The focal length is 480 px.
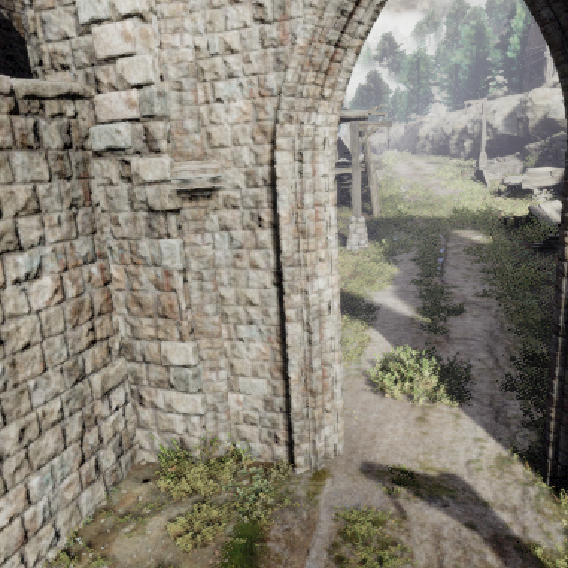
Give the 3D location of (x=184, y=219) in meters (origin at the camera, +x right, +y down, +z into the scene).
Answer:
(-1.51, -0.96, 7.12)

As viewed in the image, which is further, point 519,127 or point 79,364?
point 519,127

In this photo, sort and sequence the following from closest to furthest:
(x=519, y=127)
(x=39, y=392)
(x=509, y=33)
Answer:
(x=39, y=392)
(x=519, y=127)
(x=509, y=33)

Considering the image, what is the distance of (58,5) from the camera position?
6717 millimetres

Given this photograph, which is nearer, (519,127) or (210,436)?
(210,436)

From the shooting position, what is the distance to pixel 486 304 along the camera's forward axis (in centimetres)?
1262

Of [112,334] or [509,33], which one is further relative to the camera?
[509,33]

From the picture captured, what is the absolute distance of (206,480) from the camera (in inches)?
297

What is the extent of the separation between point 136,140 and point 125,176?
22.0 inches

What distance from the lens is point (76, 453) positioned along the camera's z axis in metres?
6.97

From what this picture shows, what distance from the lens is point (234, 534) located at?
22.0ft

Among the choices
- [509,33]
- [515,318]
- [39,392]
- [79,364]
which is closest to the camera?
[39,392]

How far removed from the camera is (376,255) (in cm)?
1779

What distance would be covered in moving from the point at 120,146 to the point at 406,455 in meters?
6.51

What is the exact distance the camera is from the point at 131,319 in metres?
7.69

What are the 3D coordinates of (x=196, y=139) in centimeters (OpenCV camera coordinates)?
(-128, -208, 685)

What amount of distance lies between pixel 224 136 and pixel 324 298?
9.09 feet

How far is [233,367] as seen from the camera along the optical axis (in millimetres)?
7783

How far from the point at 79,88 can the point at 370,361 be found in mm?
7599

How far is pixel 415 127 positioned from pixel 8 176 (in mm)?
58175

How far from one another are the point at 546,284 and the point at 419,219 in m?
8.55

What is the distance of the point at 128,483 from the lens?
310 inches

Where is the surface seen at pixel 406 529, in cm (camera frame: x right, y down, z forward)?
(163, 330, 641)
